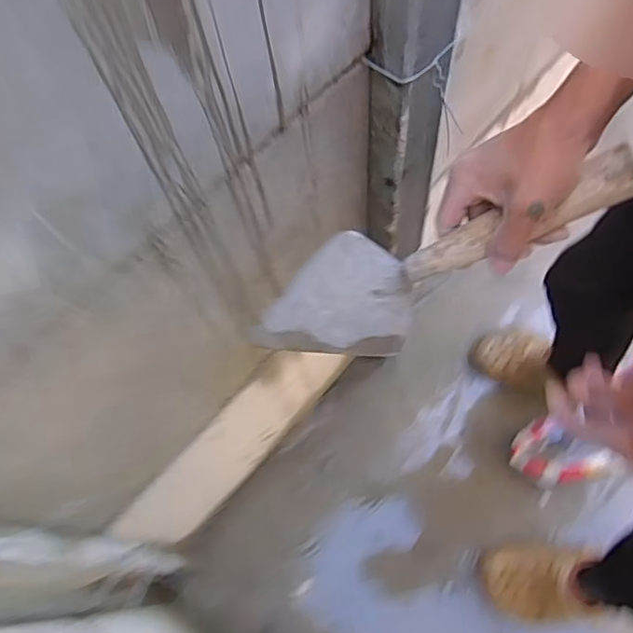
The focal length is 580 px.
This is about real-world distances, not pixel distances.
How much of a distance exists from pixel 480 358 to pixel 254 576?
23.01 inches

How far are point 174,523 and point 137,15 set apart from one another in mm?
778

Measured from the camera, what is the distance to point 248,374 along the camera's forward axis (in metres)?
0.764

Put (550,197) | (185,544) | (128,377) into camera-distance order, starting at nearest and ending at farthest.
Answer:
(550,197), (128,377), (185,544)

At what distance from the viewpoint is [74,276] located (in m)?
0.407

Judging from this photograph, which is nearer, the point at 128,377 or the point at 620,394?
the point at 620,394

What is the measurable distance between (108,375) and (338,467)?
71.4 cm

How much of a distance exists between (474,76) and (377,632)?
1113 mm

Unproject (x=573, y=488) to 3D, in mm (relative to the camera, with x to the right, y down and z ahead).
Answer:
(459, 306, 1017)

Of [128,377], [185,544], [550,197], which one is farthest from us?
[185,544]

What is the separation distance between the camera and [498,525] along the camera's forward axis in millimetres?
1004

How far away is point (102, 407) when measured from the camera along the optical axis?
0.534 meters

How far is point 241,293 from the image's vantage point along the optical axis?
0.612 m

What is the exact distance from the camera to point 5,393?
423 mm

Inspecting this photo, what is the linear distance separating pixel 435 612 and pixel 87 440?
1.096 metres

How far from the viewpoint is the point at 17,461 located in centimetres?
47.9

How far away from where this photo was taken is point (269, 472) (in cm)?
108.3

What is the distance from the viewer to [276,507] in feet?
3.590

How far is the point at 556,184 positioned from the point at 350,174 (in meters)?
0.298

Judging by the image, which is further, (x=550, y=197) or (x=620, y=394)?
(x=620, y=394)

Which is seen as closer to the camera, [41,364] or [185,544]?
[41,364]

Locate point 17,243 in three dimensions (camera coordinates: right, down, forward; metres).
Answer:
(-0.178, -0.043, 0.353)

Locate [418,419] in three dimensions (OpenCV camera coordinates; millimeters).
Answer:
(211, 213, 1186)
